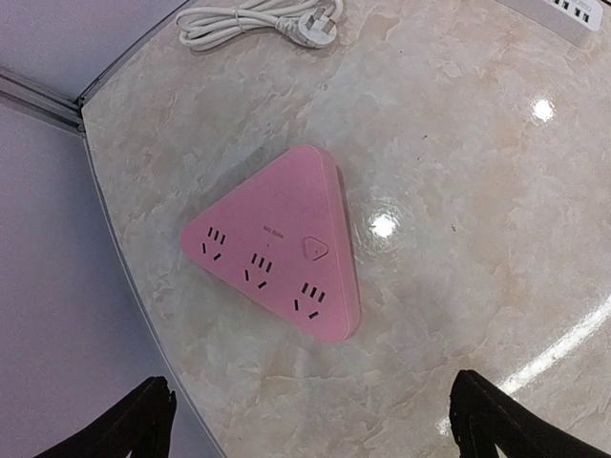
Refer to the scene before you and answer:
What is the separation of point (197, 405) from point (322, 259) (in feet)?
0.63

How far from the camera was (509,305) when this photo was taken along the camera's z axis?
0.21m

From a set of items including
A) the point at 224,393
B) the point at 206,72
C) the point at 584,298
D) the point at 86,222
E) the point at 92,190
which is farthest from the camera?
the point at 92,190

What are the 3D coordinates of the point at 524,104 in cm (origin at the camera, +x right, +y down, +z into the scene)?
(17.8, -10.2, 22.3)

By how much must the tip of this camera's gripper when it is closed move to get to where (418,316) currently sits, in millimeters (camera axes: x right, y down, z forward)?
(80, 13, 138)

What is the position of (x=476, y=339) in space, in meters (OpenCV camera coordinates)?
(0.125, 0.081, 0.218)

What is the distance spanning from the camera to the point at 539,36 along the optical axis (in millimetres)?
221

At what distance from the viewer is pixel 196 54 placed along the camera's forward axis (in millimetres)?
315

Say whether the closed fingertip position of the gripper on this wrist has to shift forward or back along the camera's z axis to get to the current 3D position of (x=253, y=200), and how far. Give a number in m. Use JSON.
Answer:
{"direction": "forward", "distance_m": 0.137}

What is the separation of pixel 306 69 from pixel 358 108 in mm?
63

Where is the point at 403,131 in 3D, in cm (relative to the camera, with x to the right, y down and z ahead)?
(7.5, -7.7, 24.9)

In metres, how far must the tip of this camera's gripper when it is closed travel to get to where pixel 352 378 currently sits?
0.16

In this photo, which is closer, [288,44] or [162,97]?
[288,44]

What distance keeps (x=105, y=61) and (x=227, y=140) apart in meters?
0.27

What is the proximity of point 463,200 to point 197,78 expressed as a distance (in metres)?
0.28

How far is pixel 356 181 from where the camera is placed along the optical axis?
0.26m

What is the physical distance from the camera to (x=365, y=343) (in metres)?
0.24

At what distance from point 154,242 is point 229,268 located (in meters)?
0.11

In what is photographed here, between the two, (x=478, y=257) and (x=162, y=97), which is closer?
(x=478, y=257)

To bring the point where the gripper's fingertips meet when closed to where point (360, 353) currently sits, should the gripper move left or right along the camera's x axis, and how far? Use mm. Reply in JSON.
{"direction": "right", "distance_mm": 39}

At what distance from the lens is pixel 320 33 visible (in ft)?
0.83

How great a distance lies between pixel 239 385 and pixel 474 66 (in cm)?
33.7

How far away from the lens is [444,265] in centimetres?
23.1

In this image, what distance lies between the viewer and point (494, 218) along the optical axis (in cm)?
22.4

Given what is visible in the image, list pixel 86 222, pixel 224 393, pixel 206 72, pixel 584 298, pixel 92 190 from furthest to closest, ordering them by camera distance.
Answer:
pixel 92 190 > pixel 86 222 > pixel 206 72 > pixel 224 393 > pixel 584 298

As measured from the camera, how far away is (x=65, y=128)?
37.9cm
